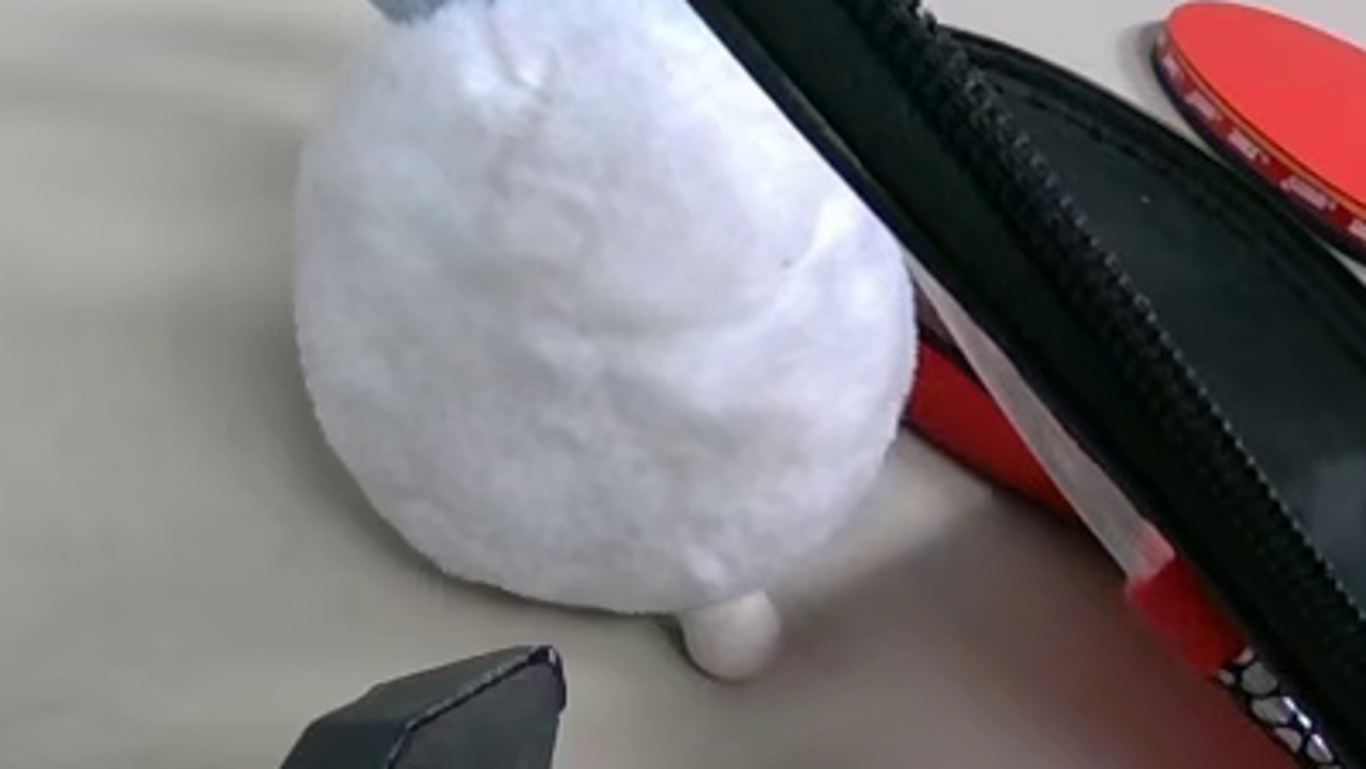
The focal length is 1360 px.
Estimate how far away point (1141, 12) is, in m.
0.475
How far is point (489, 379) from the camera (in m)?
0.129
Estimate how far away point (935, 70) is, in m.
0.089
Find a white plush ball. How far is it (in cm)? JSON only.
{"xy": [602, 320], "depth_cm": 12.6}
